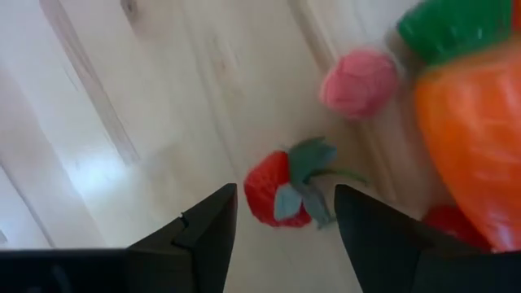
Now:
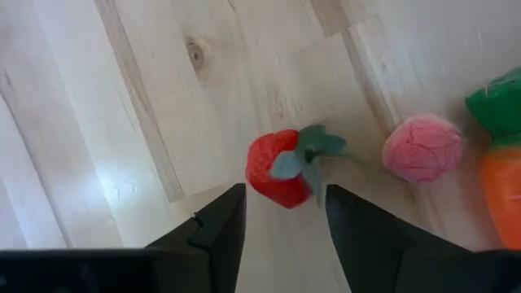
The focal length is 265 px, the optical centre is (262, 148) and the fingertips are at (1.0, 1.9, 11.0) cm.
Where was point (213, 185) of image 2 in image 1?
[167, 143]
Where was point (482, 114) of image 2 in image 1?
[411, 34]
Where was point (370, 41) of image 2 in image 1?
out of view
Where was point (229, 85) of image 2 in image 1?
[168, 36]
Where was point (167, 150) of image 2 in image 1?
[116, 114]
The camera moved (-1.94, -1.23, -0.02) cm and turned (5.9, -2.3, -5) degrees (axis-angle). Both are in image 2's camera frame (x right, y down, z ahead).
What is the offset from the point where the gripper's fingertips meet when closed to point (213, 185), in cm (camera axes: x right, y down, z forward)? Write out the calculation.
In image 1: (167, 143)
Lens distortion: small
With the camera's turn undone = (167, 143) rotated by (-5.9, 2.3, 5) degrees = (178, 162)
Parallax in x = 178 − 213 = -35 px
Pixels from centre = 178 − 262 = -84 px
Depth = (focal length × move right − pixels from centre × move ahead) / parallax = (265 × (-1.94) − (-84) × (-0.02)) / (-35) = (-514.1 − 1.68) / (-35) = -515.78 / (-35) = 14.7 cm
Right of the camera = (x − centre x) × depth / focal length = (213 − 262) × 14.7 / 265 = -2.7 cm
Down from the camera = (y − centre y) × depth / focal length = (185 − 148) × 14.7 / 265 = 2.1 cm
From the fingertips = (right, down, depth) − fingertips = (-2.7, 2.1, 14.7) − (1.0, 1.9, 11.0) = (-3.7, 0.2, 3.7) cm
Between the fingers? no
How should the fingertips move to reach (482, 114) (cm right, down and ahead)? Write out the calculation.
In image 1: (411, 34)
Lens distortion: small
With the camera's turn undone = (411, 34) rotated by (-5.9, 2.3, 5) degrees = (428, 76)
Parallax in x = 428 − 482 = -54 px
Pixels from centre = 428 − 262 = 166 px
Depth = (focal length × move right − pixels from centre × move ahead) / parallax = (265 × (-1.94) − 166 × (-0.02)) / (-54) = (-514.1 − (-3.32)) / (-54) = -510.78 / (-54) = 9.5 cm
Right of the camera ≈ 8.0 cm
Down from the camera ≈ -1.3 cm
From the fingertips = (right, down, depth) − fingertips = (8.0, -1.3, 9.5) − (1.0, 1.9, 11.0) = (7.0, -3.2, -1.5) cm
Between the fingers? no
